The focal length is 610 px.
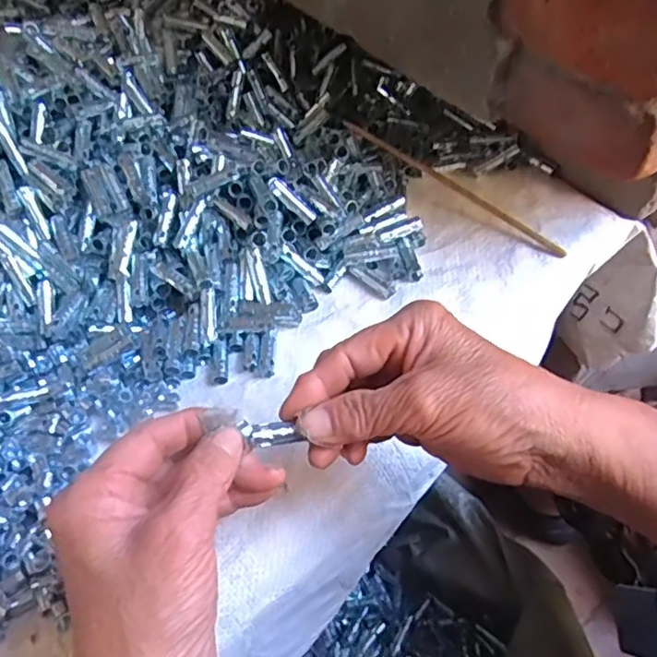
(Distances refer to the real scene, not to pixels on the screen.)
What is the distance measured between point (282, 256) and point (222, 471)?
0.691 feet

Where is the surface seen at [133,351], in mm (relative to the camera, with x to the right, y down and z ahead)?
(-131, 15, 410)

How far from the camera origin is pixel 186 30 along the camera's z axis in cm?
54.0

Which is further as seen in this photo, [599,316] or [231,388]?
[599,316]

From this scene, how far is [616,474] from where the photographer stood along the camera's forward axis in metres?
0.27

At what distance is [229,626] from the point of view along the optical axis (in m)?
0.33

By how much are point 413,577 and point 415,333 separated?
0.43 m

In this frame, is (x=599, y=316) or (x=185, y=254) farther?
(x=599, y=316)

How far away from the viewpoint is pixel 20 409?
1.327 feet

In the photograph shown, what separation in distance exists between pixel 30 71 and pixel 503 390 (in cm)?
43.2

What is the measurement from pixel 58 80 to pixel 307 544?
1.273 ft

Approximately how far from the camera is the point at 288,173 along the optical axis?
448 mm

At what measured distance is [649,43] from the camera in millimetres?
324

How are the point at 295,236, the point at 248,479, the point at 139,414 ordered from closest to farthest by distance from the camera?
the point at 248,479, the point at 139,414, the point at 295,236

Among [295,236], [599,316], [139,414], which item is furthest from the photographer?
[599,316]

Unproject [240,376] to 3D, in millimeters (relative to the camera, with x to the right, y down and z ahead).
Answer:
(-59, 32, 411)

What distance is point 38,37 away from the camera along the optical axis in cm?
49.4

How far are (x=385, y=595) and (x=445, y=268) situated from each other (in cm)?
37.1

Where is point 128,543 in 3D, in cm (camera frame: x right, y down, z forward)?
(-7.5, 8.0, 23.0)

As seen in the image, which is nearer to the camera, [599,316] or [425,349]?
[425,349]

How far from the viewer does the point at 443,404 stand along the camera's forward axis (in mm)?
266

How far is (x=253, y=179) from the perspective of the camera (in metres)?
0.45

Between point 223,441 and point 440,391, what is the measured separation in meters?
0.10
